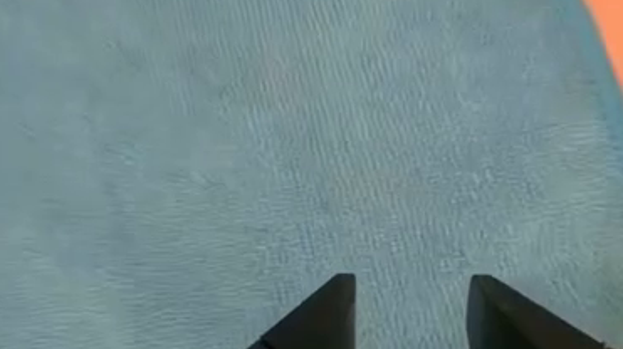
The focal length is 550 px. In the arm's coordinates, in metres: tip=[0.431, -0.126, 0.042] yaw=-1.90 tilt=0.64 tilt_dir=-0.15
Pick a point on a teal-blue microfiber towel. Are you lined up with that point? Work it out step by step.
Teal-blue microfiber towel: at (235, 101)
Where the gripper would land if lowered vertically: (420, 319)
Offset right in the image ≈ -0.055 m
Offset up in the image ≈ 0.069 m
Image right, in the arm's axes = (cos(yaw), sin(yaw)) = (cos(-1.90), sin(-1.90)) = (-0.323, -0.946)
Image up, in the arm's axes = (-sin(yaw), cos(yaw)) = (0.946, -0.323)
Move = offset right × image right + offset up × image up = -0.055 × (-0.323, -0.946) + 0.069 × (0.946, -0.323) = (0.083, 0.030) m
New position = tip + move = (0.431, -0.126) + (0.083, 0.030) = (0.514, -0.096) m
Length of the move = √(0.083² + 0.030²) = 0.088 m
Lined up (within 0.02 m)? 0.088 ≥ 0.02, so no
